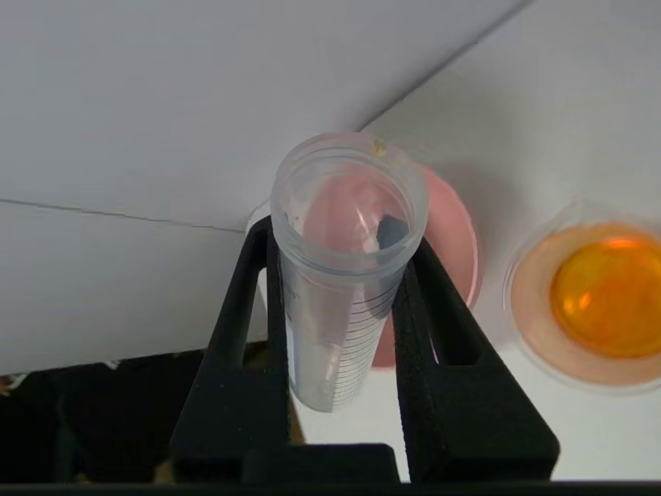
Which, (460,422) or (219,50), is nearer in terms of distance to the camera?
(460,422)

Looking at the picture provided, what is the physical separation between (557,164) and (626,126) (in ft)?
0.147

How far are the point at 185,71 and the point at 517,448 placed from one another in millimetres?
281

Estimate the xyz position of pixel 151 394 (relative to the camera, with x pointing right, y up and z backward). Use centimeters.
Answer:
(-41.8, -34.0, -100.3)

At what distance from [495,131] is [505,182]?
4.1 cm

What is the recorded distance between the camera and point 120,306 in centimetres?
56.8

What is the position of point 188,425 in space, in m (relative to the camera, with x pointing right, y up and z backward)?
(-0.022, -0.028, -0.068)

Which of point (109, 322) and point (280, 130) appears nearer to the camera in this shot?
point (280, 130)

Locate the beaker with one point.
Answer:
(611, 297)

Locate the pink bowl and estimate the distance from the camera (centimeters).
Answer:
(453, 235), 32.3 centimeters

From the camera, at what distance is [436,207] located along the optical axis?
329 millimetres

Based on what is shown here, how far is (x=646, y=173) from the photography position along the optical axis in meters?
0.293

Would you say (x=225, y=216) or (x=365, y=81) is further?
(x=225, y=216)

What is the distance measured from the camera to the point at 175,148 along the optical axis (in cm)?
34.0

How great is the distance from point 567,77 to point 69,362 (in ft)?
2.460

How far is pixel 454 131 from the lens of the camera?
0.368m

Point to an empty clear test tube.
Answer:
(343, 275)

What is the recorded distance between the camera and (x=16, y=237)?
0.356m

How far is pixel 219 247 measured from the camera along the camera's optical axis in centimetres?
53.2

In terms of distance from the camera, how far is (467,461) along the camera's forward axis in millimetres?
65
